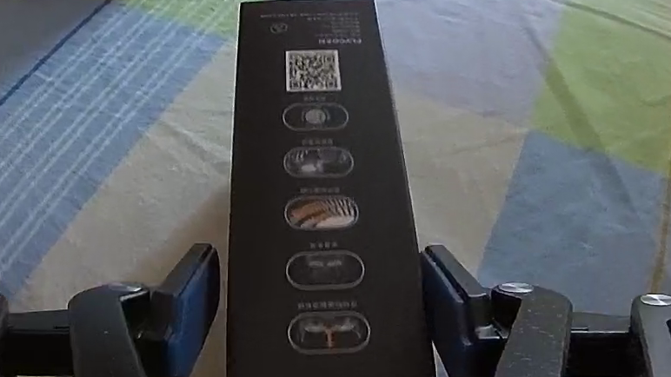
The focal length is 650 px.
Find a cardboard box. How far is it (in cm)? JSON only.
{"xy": [326, 312], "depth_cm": 11.8}
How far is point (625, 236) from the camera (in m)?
0.238
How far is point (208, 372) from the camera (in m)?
0.198
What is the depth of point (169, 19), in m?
0.317
